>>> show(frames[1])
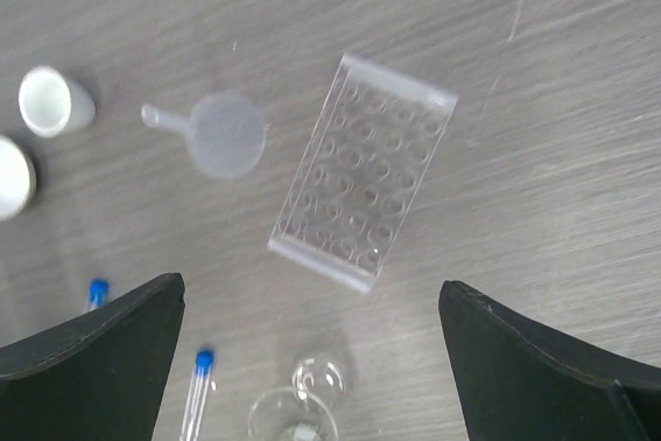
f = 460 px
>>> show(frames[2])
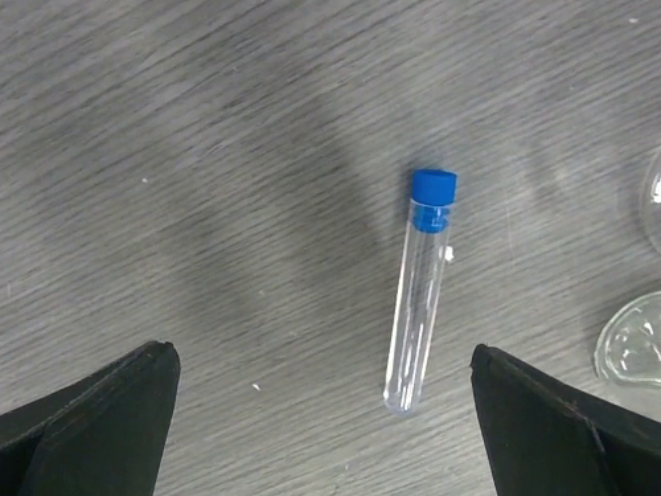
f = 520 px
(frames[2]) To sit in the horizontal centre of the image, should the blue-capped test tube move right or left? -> Left
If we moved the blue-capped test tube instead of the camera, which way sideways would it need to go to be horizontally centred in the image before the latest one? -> Right
